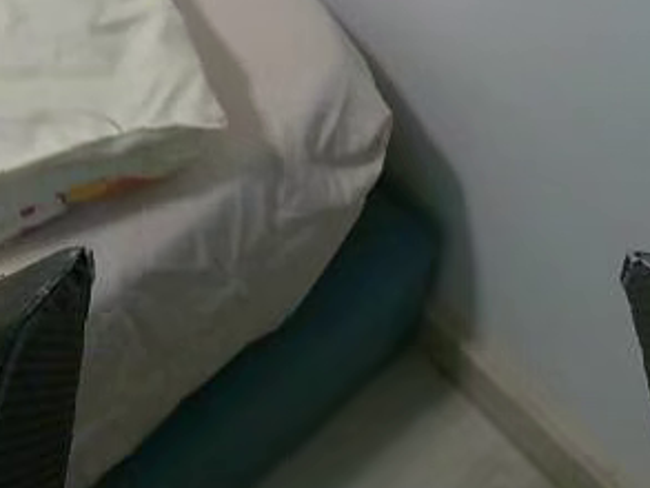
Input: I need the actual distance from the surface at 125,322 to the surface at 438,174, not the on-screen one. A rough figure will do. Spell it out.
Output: Twenty-six centimetres.
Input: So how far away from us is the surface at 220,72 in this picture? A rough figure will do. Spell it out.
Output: Forty-eight centimetres.
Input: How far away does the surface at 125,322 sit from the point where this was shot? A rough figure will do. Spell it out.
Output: Forty-six centimetres.
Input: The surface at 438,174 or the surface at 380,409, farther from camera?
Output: The surface at 380,409.
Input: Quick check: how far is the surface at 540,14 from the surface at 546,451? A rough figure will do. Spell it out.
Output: Forty-four centimetres.
